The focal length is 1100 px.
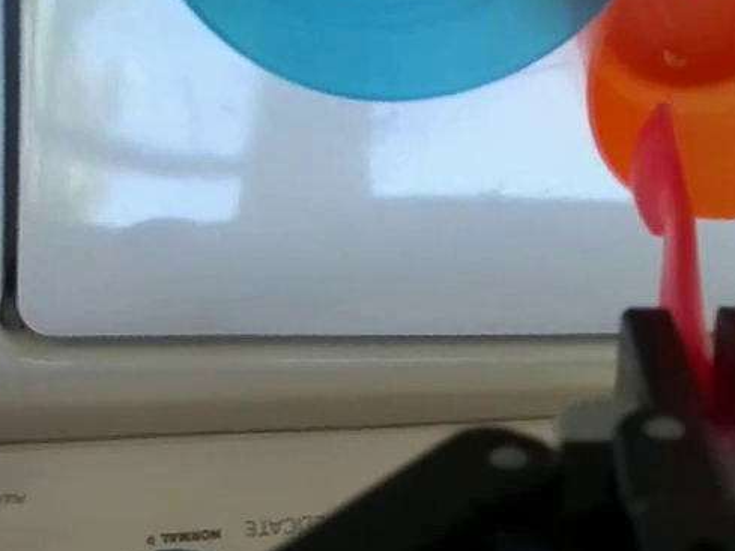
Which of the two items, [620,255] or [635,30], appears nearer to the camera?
[635,30]

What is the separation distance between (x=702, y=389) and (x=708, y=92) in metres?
0.226

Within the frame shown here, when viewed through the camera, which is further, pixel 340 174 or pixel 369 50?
pixel 340 174

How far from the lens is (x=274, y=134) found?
0.337 meters

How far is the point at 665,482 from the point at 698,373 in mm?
40

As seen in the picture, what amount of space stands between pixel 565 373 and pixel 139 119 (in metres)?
0.205

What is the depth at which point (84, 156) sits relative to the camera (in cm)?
33.1

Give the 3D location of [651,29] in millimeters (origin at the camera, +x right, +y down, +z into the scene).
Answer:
(86, -74, 324)

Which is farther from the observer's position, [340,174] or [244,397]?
[244,397]

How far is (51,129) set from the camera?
0.323m

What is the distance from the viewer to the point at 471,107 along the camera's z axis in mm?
342

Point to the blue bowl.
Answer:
(359,42)

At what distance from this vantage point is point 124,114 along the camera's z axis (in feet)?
1.060

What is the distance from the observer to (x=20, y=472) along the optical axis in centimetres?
37.5

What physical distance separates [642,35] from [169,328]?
0.606 feet

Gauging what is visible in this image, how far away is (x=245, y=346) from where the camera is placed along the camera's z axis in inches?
15.77

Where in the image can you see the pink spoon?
[681, 261]

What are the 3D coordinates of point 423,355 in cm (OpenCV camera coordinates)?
(2.2, 3.0, 42.0)

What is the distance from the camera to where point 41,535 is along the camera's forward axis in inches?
14.48
